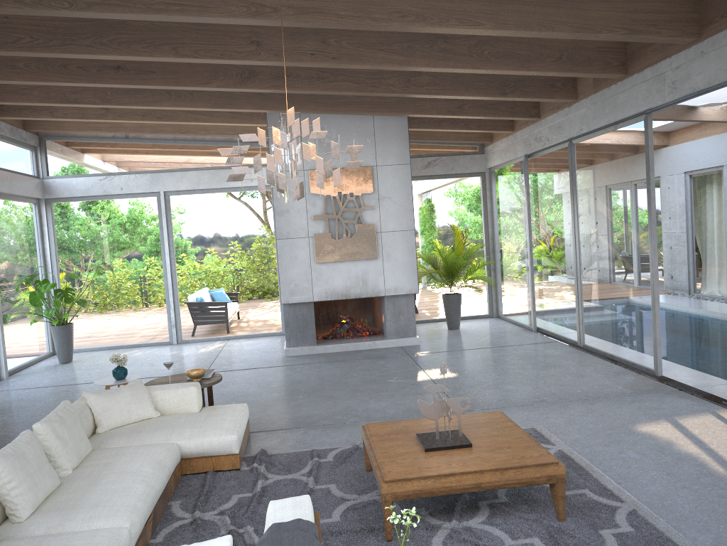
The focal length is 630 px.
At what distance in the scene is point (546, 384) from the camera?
662 cm

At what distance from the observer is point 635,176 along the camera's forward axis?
22.2 ft

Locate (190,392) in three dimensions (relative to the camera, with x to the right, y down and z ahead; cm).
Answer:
(-147, 101, 537)

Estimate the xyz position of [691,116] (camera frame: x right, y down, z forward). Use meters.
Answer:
(5.46, -2.61, 10.48)

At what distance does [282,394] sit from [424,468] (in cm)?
363

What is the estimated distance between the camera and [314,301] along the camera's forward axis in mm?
9221

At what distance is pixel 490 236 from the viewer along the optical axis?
11.6 metres

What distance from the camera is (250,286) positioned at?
11.2 meters

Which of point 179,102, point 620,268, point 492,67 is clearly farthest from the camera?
point 179,102

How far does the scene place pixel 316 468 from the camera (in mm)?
4612

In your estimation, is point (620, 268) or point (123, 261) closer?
point (620, 268)

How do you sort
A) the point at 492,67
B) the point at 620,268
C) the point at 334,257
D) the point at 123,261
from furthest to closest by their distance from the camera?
the point at 123,261 > the point at 334,257 > the point at 620,268 > the point at 492,67

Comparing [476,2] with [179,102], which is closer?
[476,2]

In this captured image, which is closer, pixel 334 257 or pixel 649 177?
pixel 649 177

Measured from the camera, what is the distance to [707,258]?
1222cm

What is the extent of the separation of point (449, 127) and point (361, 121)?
1494mm

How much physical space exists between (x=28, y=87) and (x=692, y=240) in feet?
39.2

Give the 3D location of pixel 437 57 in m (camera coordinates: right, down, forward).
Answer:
(0.74, -2.14, 6.25)

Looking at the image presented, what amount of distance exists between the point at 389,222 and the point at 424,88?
2.36 metres

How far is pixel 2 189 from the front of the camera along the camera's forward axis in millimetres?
9238

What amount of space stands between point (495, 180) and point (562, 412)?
6.32 m

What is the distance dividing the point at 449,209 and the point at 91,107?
6.14m

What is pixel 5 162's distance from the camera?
960 cm
